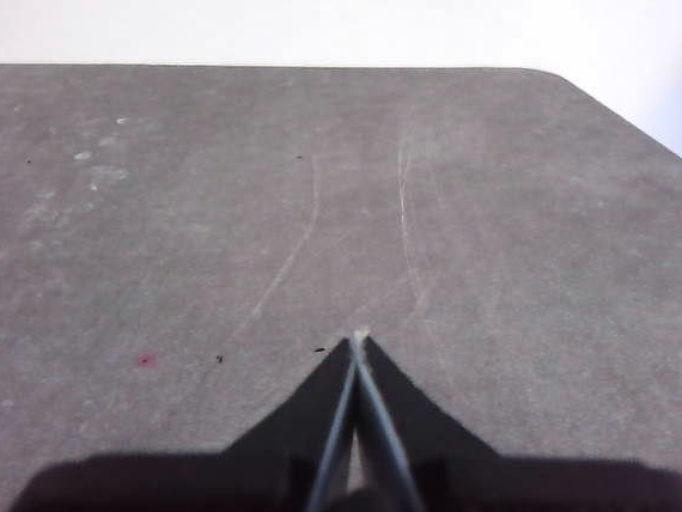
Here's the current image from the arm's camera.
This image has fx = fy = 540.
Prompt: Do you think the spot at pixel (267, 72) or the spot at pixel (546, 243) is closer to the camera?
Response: the spot at pixel (546, 243)

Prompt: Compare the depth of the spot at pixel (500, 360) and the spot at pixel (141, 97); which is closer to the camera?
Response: the spot at pixel (500, 360)

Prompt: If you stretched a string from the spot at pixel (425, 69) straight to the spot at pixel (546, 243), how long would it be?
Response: roughly 430 millimeters

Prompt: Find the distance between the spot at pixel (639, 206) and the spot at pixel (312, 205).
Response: roughly 270 millimeters

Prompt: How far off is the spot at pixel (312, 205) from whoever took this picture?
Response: roughly 425 millimeters

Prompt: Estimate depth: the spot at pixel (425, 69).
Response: roughly 740 millimeters

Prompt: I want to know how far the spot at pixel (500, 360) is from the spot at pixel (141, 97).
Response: roughly 493 millimeters

